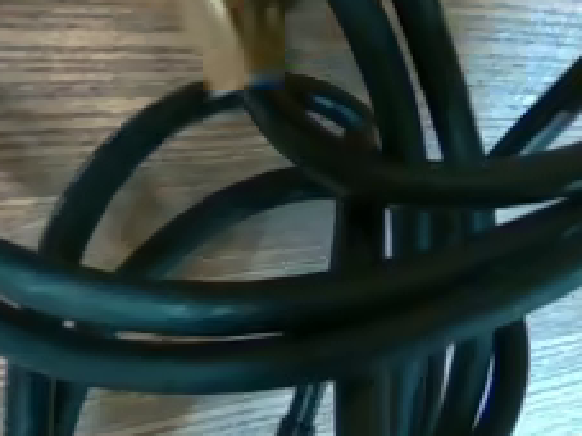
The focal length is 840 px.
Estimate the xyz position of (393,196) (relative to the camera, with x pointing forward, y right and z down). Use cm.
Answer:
(9.7, 1.2, -0.2)

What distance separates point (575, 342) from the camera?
8.74 inches

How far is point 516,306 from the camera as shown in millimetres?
85

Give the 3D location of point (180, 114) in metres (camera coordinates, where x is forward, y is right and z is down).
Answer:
(0.146, -0.018, -0.017)

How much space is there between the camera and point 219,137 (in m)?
0.157

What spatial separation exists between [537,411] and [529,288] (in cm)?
15.2

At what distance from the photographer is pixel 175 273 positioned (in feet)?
0.526

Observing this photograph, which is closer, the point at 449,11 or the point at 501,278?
the point at 501,278

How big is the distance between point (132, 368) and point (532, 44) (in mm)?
132

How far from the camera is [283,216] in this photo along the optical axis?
0.166 meters

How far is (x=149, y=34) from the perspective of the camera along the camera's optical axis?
0.482 feet

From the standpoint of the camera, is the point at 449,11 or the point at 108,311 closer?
the point at 108,311

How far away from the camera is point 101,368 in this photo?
0.089 meters

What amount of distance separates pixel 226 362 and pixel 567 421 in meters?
0.175

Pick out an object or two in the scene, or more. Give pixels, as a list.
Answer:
- cables (319,306)
- gold-tipped plug (219,1)

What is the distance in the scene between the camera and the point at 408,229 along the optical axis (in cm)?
10.4

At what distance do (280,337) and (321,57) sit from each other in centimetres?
8.6
